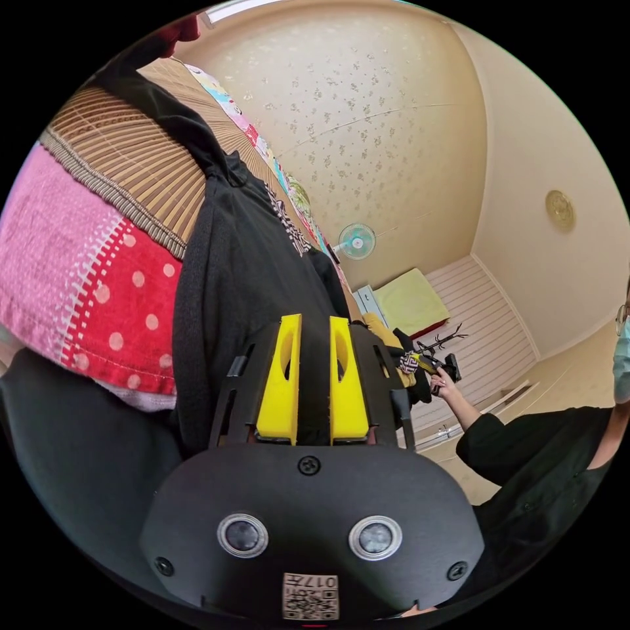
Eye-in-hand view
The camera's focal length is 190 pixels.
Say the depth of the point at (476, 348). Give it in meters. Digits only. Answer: 2.30
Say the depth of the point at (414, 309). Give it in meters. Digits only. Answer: 2.67
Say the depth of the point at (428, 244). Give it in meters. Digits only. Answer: 2.58
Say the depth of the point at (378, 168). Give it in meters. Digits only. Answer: 1.54
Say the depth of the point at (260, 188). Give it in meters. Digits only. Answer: 0.40
